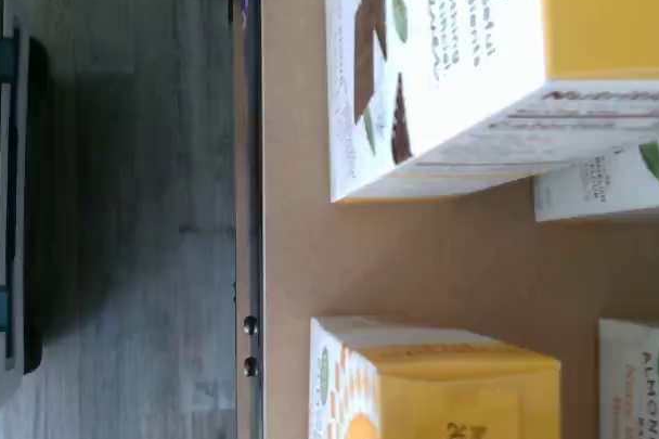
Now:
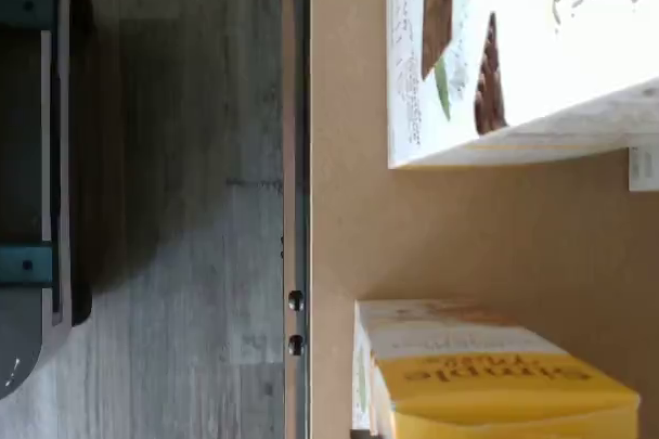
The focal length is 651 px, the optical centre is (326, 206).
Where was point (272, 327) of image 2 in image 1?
[224, 373]
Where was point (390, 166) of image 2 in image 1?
[333, 200]
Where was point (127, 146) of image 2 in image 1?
[80, 196]
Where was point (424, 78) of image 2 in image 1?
[356, 123]
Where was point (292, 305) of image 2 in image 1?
[246, 329]
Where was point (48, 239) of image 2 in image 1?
[2, 283]
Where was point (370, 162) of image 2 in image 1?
[315, 196]
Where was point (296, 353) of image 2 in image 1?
[250, 374]
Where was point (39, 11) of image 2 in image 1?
[1, 65]
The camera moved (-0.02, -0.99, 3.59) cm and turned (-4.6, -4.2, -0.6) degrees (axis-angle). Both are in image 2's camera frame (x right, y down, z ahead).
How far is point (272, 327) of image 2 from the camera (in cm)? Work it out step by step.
In image 1: (224, 373)
Lens distortion: small
Corrected for the turn = (224, 373) rotated by (4.6, 4.2, 0.6) degrees = (272, 316)
Parallax in y = 316 - 327 = -11 px
Pixels from centre = 316 - 206 = 110 px
Depth = (focal length × move down - pixels from centre × move ahead) / parallax = (651 × (-0.99) - 110 × 3.59) / (-11) = (-644.49 - 394.9) / (-11) = -1039.39 / (-11) = 94.5 cm
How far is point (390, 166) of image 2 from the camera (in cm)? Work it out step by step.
In image 1: (333, 200)
Lens distortion: small
Corrected for the turn = (333, 200) rotated by (4.6, 4.2, 0.6) degrees = (381, 148)
Parallax in y = 148 - 166 = -18 px
Pixels from centre = 148 - 206 = -58 px
Depth = (focal length × move down - pixels from centre × move ahead) / parallax = (651 × (-0.99) - (-58) × 3.59) / (-18) = (-644.49 - (-208.22)) / (-18) = -436.27 / (-18) = 24.2 cm
